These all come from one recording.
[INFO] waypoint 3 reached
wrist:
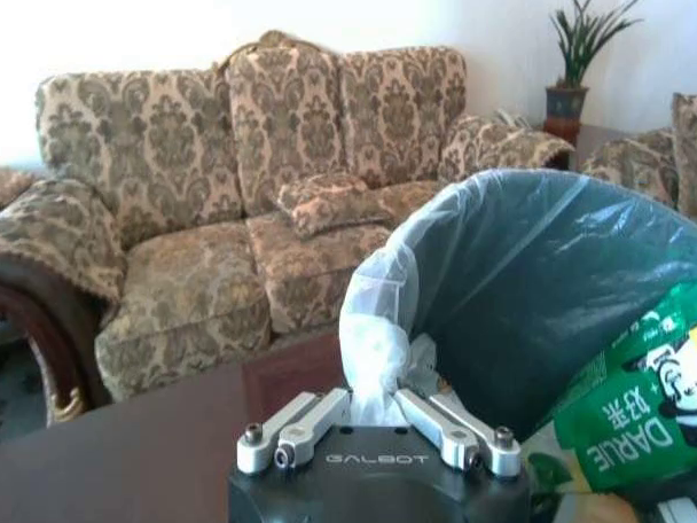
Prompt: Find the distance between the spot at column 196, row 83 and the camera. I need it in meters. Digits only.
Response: 1.62

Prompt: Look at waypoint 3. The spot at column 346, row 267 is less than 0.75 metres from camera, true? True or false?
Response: false

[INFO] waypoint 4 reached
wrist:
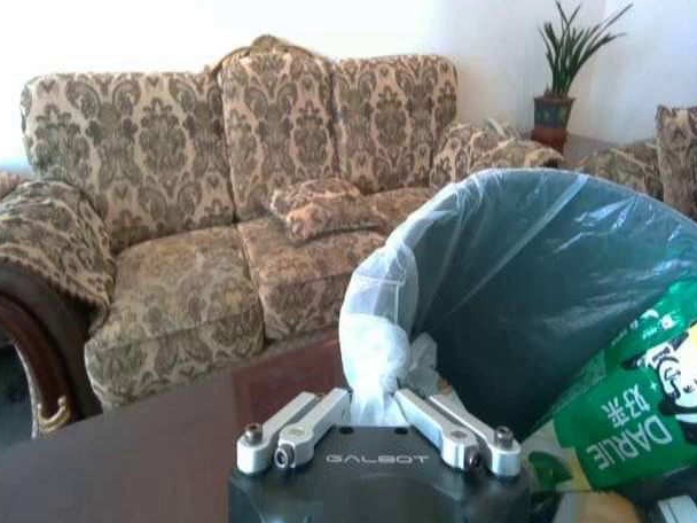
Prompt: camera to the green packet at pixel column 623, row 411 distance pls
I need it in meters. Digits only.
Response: 0.25

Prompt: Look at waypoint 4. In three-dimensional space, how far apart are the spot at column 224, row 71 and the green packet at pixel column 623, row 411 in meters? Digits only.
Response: 1.78

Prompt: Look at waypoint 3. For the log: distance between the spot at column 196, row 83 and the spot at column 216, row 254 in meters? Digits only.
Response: 0.62

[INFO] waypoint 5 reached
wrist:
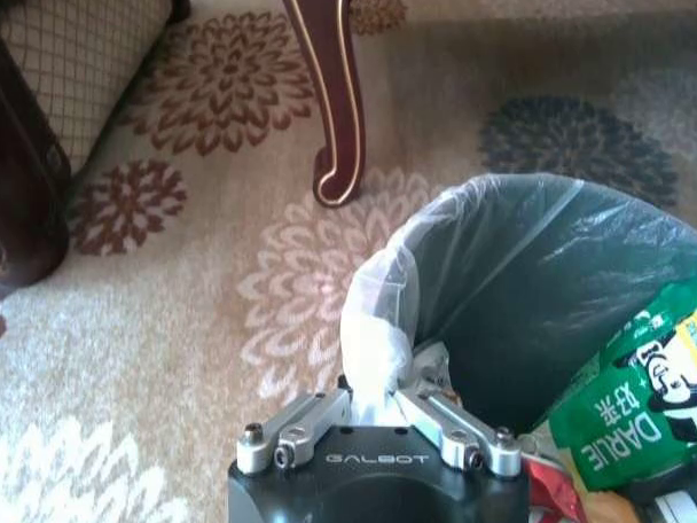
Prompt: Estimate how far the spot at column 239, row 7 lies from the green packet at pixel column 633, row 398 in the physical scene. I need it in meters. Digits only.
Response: 1.31

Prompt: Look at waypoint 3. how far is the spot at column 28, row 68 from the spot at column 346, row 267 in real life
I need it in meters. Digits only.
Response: 1.56

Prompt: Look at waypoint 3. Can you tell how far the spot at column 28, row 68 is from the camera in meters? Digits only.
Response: 1.60

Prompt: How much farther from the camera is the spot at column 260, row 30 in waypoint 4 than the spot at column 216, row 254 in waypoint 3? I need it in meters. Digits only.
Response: 0.47

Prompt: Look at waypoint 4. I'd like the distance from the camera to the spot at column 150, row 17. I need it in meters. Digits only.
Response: 1.71

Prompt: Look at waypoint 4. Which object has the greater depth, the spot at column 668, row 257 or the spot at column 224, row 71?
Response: spot at column 224, row 71

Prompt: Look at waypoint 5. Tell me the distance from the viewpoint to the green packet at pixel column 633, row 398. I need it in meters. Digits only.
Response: 0.21

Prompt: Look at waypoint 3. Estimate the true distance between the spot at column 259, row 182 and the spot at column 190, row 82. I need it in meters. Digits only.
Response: 0.44

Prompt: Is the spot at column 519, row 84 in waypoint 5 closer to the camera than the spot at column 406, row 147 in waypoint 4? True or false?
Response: true

